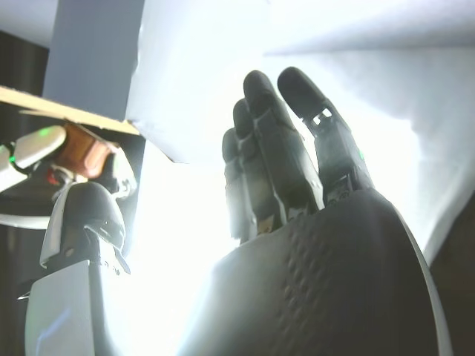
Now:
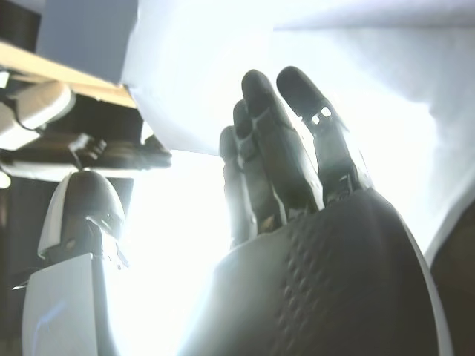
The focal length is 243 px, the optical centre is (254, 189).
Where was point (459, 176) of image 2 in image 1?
[445, 188]
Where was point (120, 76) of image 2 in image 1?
[125, 114]
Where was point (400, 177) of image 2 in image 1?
[389, 190]
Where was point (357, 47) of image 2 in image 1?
[343, 70]
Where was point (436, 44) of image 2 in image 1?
[416, 65]
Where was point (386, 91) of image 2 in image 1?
[372, 110]
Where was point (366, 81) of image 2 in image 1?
[353, 101]
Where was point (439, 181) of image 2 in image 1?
[426, 193]
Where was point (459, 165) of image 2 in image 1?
[444, 177]
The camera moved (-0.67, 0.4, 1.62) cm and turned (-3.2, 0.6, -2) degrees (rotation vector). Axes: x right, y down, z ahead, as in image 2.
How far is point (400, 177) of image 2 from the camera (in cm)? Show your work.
Same point in image 1: (389, 190)
Lens distortion: small
Without the rotation = (389, 190) rotated by (3.2, -0.6, 2) degrees = (386, 181)
Disparity in x = 386 - 400 = -14 px
Pixels from centre = 386 - 254 = 132 px
Depth = (focal length × move right - pixels from centre × move ahead) / disparity = (243 × (-0.67) - 132 × 1.62) / (-14) = (-162.81 - 213.84) / (-14) = -376.65 / (-14) = 26.9 cm
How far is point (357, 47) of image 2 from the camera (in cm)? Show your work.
Same point in image 1: (343, 70)
Lens distortion: small
Without the rotation = (343, 70) rotated by (3.2, -0.6, 2) degrees = (347, 56)
Disparity in x = 347 - 357 = -10 px
Pixels from centre = 347 - 254 = 93 px
Depth = (focal length × move right - pixels from centre × move ahead) / disparity = (243 × (-0.67) - 93 × 1.62) / (-10) = (-162.81 - 150.66) / (-10) = -313.47 / (-10) = 31.3 cm
